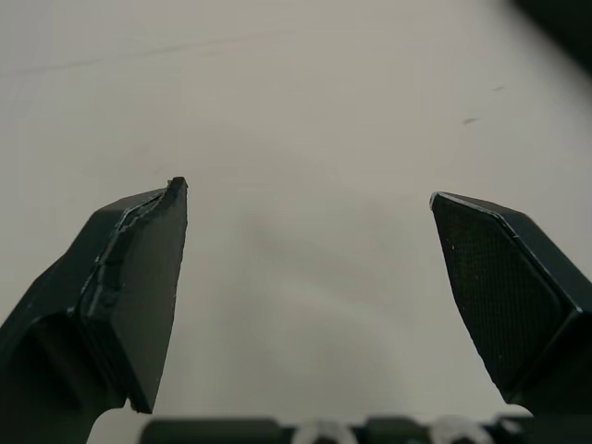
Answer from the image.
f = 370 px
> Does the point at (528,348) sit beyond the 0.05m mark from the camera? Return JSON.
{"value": true}
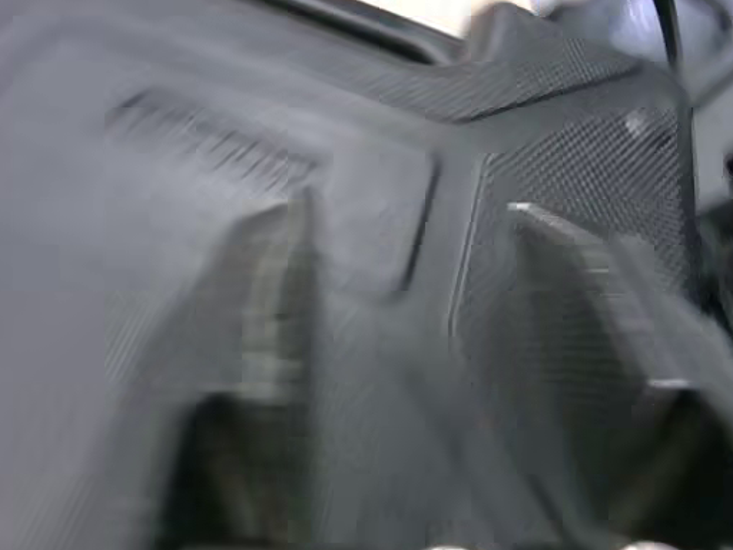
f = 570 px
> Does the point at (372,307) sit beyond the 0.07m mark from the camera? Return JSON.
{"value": true}
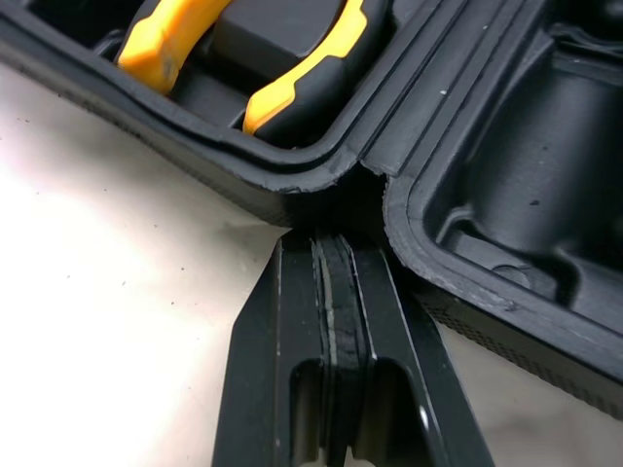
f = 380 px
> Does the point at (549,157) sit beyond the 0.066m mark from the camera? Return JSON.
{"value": true}
